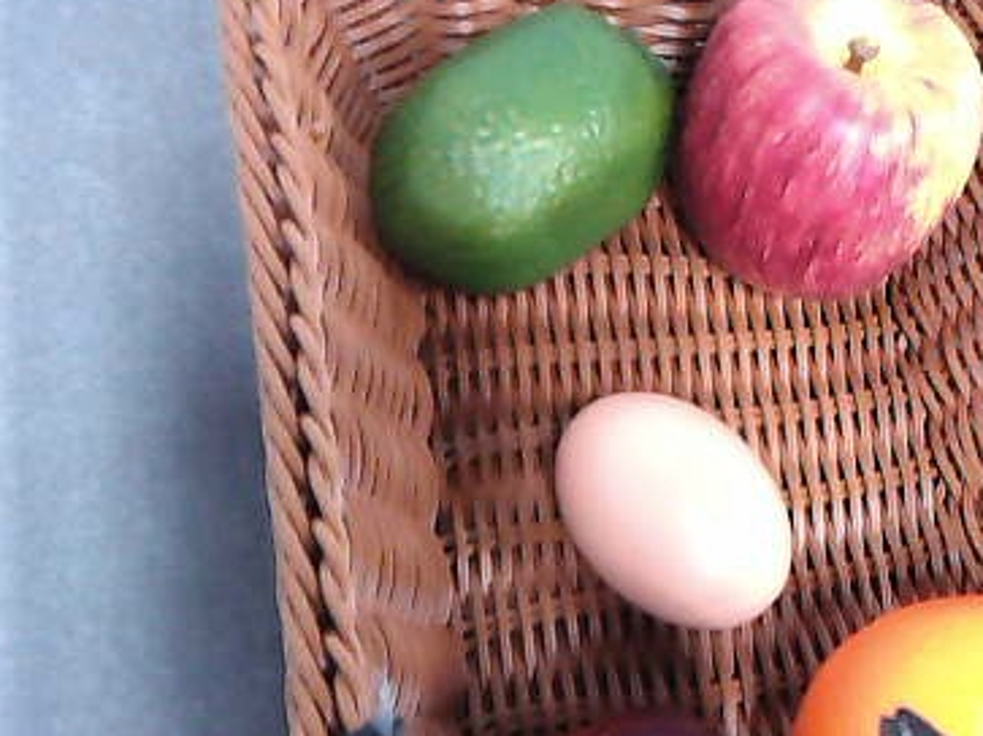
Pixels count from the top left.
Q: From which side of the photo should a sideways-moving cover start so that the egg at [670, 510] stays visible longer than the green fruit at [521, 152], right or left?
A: left
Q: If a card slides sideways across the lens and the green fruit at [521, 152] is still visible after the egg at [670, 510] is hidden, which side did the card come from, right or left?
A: right
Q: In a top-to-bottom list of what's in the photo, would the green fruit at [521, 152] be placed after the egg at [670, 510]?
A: no
